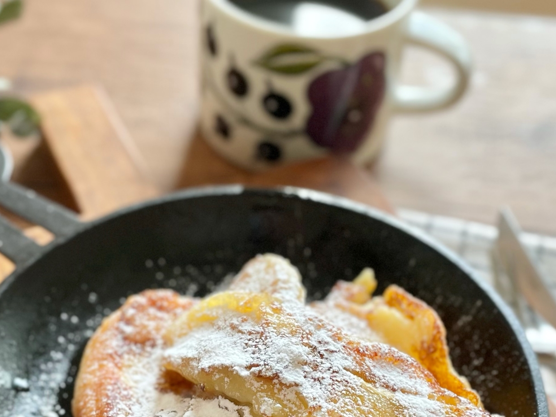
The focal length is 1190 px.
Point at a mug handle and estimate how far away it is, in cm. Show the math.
Position in the image: (446, 48)
Edge pixels: (428, 111), (440, 20)
Apparent span = √((440 - 428)² + (111 - 20)²) = 92 px
Actual span ≈ 3.8 cm
Depth = focal length × actual span / apparent span = 1190 × 3.8 / 92 = 49.2 cm
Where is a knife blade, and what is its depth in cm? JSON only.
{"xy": [547, 302], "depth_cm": 45.3}
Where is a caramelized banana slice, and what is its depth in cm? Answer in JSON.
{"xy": [336, 388], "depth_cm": 35.5}
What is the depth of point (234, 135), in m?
0.51
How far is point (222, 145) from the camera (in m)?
0.52
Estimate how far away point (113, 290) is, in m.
0.44
